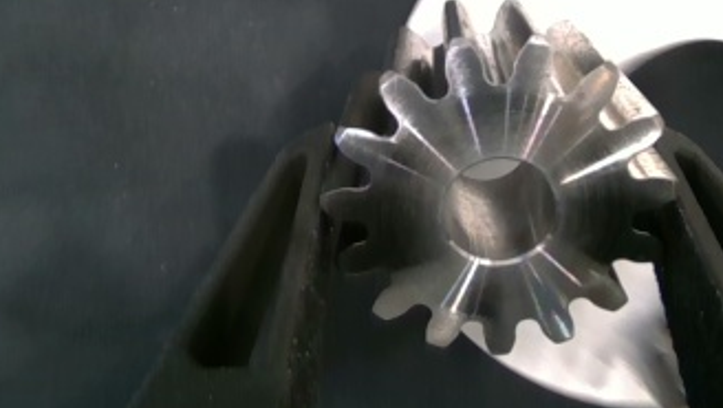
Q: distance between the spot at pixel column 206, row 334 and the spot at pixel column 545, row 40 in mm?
Approximately 58 mm.
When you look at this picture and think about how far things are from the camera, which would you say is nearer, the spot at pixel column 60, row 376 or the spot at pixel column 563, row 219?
The spot at pixel column 563, row 219.
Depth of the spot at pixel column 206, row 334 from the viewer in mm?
The spot at pixel column 206, row 334 sits about 84 mm away.
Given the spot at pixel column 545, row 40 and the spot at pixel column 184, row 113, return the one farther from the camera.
the spot at pixel column 184, row 113
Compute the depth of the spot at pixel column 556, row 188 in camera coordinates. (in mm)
It's roughly 96 mm from the lens.
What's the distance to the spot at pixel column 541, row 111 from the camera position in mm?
Around 95 mm.
